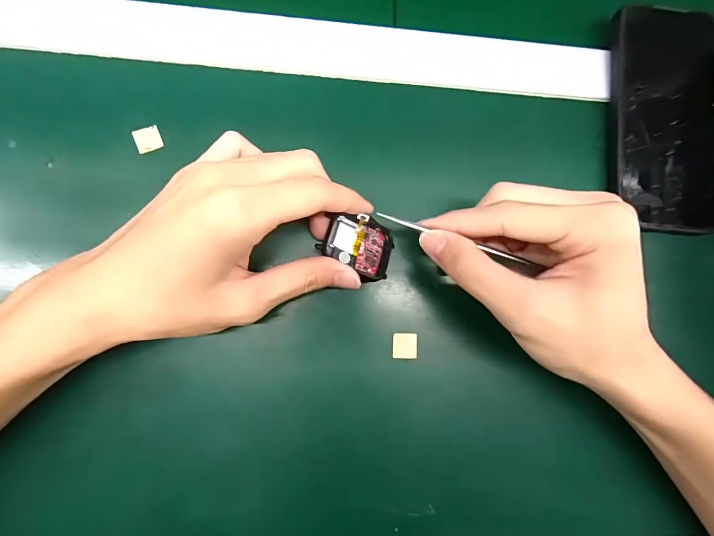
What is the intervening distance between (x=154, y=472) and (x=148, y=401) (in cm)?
4.0

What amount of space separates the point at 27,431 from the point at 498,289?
0.856 ft

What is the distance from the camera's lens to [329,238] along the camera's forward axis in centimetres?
21.5

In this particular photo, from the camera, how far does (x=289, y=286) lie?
7.67 inches

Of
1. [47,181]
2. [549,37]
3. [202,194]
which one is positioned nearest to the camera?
[202,194]

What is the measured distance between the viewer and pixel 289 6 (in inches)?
55.03

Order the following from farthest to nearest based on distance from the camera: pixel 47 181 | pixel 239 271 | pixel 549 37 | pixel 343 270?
pixel 47 181
pixel 549 37
pixel 343 270
pixel 239 271

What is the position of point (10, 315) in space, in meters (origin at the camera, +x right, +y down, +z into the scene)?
(-0.163, 0.022, 0.166)

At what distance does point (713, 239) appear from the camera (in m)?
0.287

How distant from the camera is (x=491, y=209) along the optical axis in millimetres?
191

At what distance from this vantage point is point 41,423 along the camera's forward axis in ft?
0.635

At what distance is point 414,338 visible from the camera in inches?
9.24

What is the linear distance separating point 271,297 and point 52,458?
0.149m

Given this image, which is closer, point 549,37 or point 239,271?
point 239,271

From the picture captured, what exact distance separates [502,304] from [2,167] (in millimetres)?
1030

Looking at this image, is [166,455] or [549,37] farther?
[549,37]

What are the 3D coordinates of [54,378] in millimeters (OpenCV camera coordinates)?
(-152, 55, 178)

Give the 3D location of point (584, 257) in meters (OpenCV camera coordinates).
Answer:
(0.108, -0.005, 0.174)

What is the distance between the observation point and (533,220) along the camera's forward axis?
18.1 centimetres

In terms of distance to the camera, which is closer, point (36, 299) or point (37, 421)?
point (36, 299)

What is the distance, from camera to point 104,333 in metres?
0.167

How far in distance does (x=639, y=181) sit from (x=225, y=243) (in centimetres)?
40.2

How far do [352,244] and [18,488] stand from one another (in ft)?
0.734
